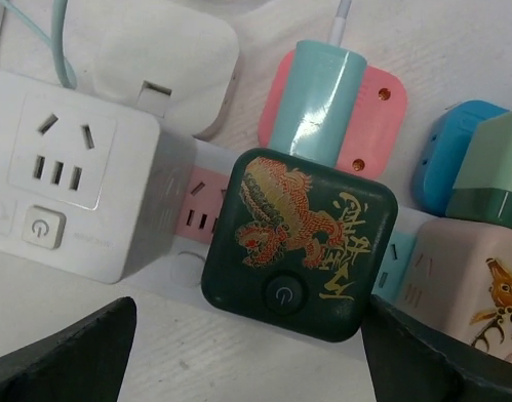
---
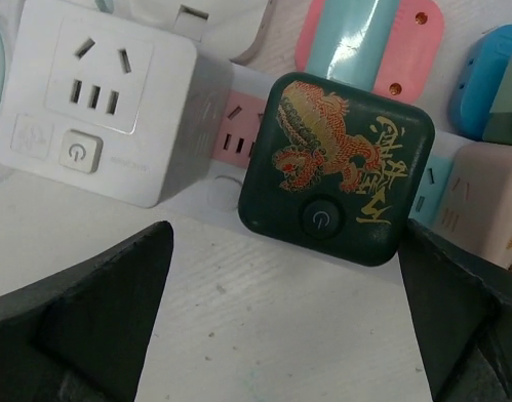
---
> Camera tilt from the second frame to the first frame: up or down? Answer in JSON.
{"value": "up"}
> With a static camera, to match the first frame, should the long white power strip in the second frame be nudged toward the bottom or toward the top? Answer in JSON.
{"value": "toward the bottom"}
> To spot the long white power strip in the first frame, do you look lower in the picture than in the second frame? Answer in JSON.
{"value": "yes"}
